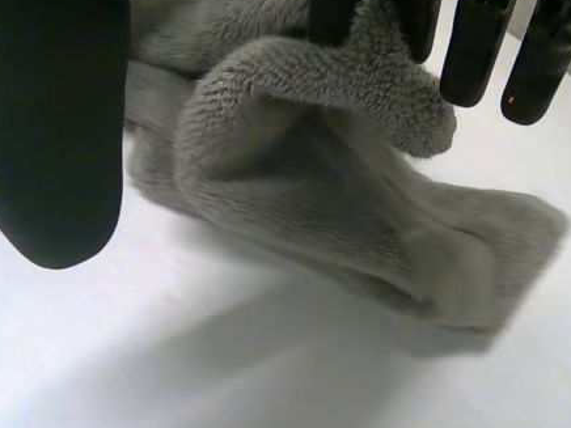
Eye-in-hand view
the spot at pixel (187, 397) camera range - 0.302 m
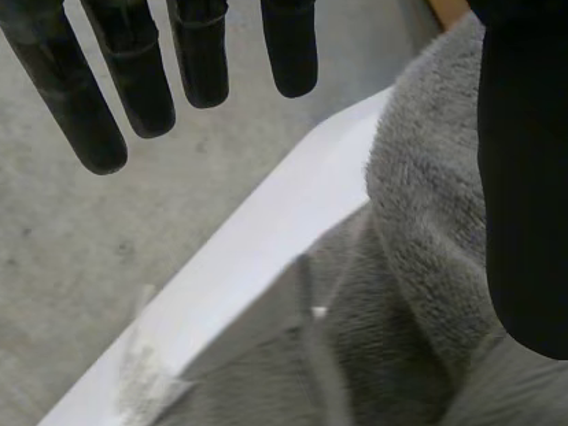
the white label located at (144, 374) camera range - 0.529 m
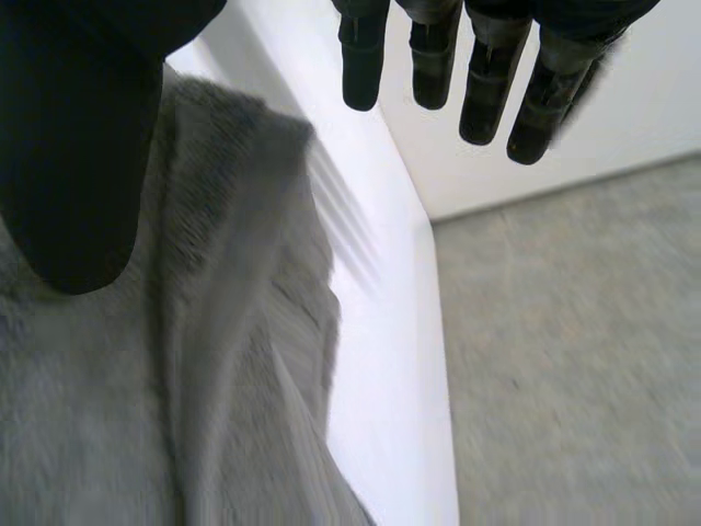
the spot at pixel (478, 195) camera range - 0.819 m
